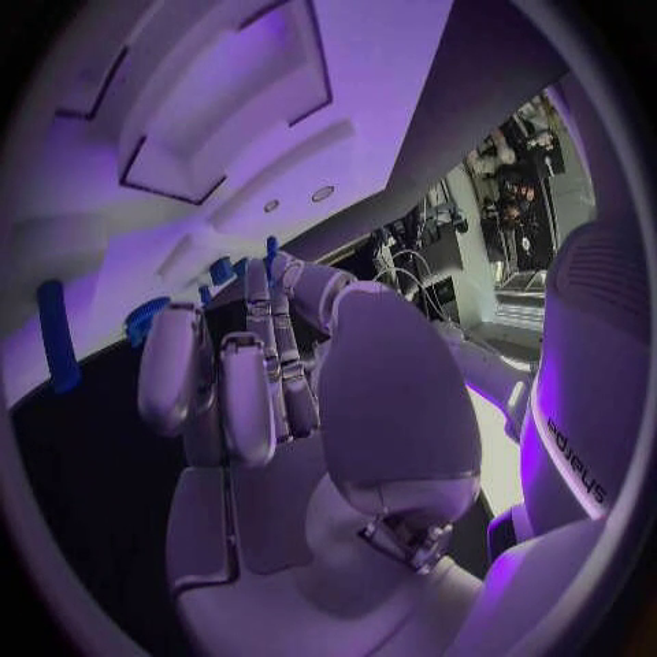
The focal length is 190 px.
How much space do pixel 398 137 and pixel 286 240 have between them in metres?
0.187

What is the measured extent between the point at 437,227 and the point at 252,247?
5.314 ft

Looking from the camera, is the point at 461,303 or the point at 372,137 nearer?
the point at 372,137

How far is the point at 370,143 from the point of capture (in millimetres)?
110

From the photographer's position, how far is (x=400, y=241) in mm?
692

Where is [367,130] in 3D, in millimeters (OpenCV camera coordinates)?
(30, -107, 95)

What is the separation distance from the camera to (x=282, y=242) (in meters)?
0.255

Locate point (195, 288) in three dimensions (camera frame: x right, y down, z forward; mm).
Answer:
(-167, -42, 203)

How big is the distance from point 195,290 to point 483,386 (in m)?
0.598

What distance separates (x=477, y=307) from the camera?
2.539 m

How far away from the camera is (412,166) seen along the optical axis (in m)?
0.185

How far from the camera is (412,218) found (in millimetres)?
602

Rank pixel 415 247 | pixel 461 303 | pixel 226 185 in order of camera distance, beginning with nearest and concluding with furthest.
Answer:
1. pixel 226 185
2. pixel 415 247
3. pixel 461 303

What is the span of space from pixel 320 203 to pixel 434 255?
5.123ft

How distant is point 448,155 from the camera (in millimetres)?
174

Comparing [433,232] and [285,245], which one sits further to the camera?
[433,232]

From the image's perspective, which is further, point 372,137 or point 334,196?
point 334,196

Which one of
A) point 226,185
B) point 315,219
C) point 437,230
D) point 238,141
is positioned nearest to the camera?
point 238,141

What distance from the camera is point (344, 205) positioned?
22.3cm

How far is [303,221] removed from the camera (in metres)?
0.206

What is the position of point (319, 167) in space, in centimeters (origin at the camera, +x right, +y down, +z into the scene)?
(-0.3, -9.3, 11.4)

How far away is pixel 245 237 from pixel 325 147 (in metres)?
0.103

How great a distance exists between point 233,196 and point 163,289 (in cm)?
12.7
